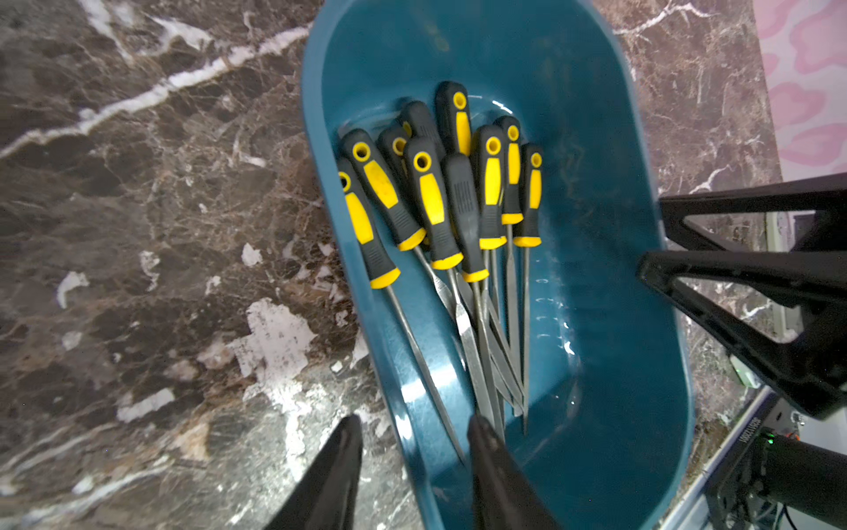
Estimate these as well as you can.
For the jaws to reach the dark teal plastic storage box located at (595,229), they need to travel 11.0 cm to the right, 2.4 cm up and 10.6 cm forward.
